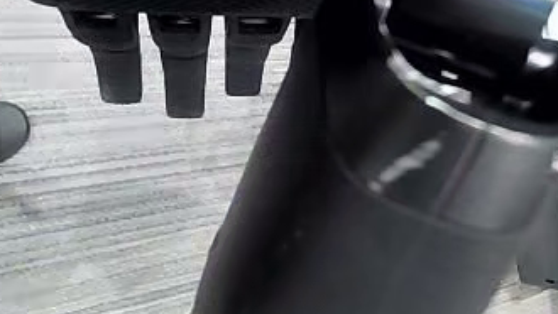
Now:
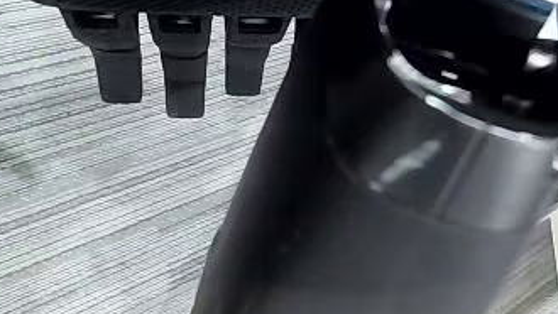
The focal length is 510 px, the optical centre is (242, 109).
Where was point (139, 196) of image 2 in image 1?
[158, 311]
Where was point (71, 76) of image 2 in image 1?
[116, 184]
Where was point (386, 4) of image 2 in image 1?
on the gripper
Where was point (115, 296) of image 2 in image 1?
out of view
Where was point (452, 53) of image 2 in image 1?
on the gripper
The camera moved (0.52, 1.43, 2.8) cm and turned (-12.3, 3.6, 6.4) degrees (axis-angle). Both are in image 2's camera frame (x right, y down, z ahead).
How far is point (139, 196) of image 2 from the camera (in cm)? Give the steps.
In image 1: (158, 311)
Lens distortion: small
Corrected for the turn = (158, 311) rotated by (12.3, -3.6, -6.4) degrees = (147, 203)
Disparity in x = 147 − 139 = 8 px, too small to triangulate
Estimated depth ≈ 61.3 cm
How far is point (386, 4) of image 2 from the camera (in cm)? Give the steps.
In image 1: it moves with the camera, so can't triangulate
Estimated depth ≈ 6.0 cm
